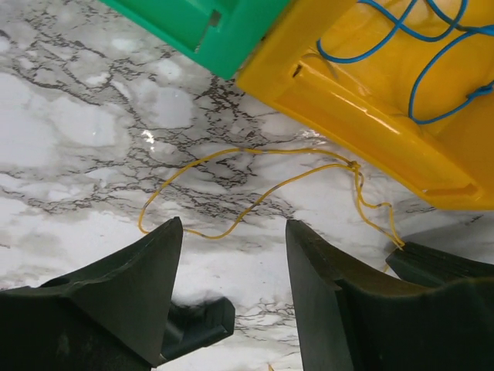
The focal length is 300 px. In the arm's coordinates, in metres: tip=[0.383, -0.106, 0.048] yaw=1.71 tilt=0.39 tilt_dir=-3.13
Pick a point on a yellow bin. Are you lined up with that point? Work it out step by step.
Yellow bin: at (353, 103)
Spot straight below the gripper: (235, 196)
Offset right in the image ≈ 0.042 m
Offset up in the image ≈ 0.063 m
Image right, in the arm's axes = (cos(yaw), sin(yaw)) = (cos(1.71), sin(1.71)) = (-0.139, 0.990)
Image up, in the arm's axes = (-sin(yaw), cos(yaw)) = (-0.990, -0.139)
Move = offset right × image right + offset up × image up = 0.042 × (-0.139, 0.990) + 0.063 × (-0.990, -0.139) = (-0.068, 0.033) m
Target = tip + move = (0.383, -0.106) + (-0.068, 0.033) = (0.315, -0.073) m
Distance to move = √((-0.068)² + 0.033²) = 0.076 m
Lined up (within 0.02 m)? 0.076 ≥ 0.02, so no
